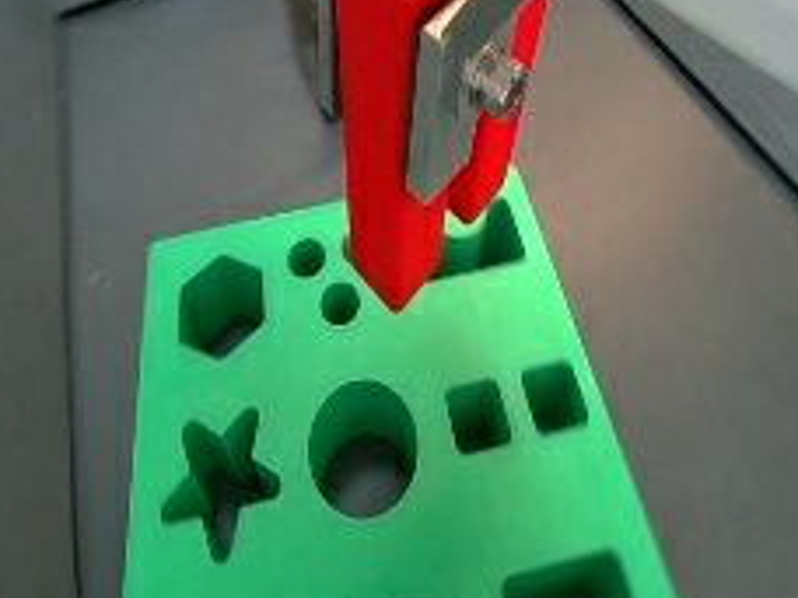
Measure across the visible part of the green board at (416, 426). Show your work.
Physical size ≈ 23.1 cm
Endpoints: (138, 426), (610, 426)
Apparent size = 610 - 138 = 472 px
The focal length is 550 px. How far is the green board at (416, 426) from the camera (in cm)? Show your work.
Distance = focal length * physical size / apparent size = 550 * 23.1 / 472 = 26.9 cm
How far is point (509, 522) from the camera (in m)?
0.241
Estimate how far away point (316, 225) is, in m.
0.330
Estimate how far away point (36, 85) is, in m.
0.457
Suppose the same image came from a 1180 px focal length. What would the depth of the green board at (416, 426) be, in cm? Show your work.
Distance = focal length * physical size / apparent size = 1180 * 23.1 / 472 = 57.8 cm
